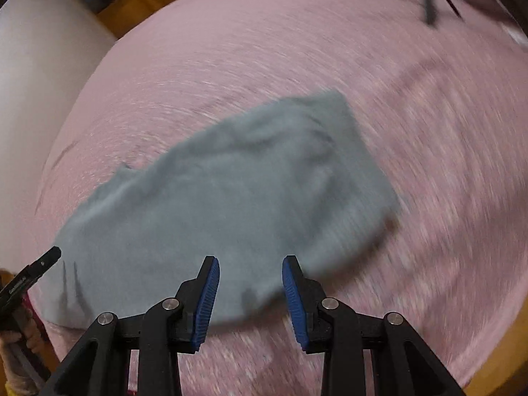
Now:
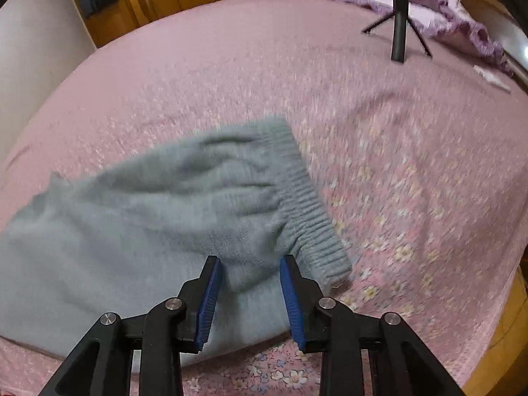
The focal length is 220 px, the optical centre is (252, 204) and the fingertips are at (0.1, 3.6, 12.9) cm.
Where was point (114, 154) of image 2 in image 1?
[176, 138]
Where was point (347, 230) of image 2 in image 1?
[405, 193]
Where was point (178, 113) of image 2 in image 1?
[234, 93]
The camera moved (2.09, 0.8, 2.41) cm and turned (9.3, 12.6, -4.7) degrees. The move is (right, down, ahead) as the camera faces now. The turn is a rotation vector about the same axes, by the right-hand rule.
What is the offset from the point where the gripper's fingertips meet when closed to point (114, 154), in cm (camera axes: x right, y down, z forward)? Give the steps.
In image 1: (176, 138)
Lens distortion: too large to triangulate
Depth ≈ 23.8 cm
Right of the camera ≈ -17.7 cm
Down from the camera ≈ -6.4 cm
From the fingertips = (right, down, depth) - fingertips = (-17.7, -6.4, 23.8) - (0.1, 3.6, 12.9) = (-17.8, -10.0, 10.9) cm
Would closing now pinch that exact spot? no
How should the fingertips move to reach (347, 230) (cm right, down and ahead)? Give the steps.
In image 1: (405, 193)
Lens distortion: too large to triangulate
Depth ≈ 14.8 cm
Right of the camera ≈ 6.9 cm
Down from the camera ≈ 1.9 cm
From the fingertips = (right, down, depth) - fingertips = (6.9, 1.9, 14.8) - (0.1, 3.6, 12.9) = (6.8, -1.7, 1.9) cm
Would closing now pinch that exact spot? no
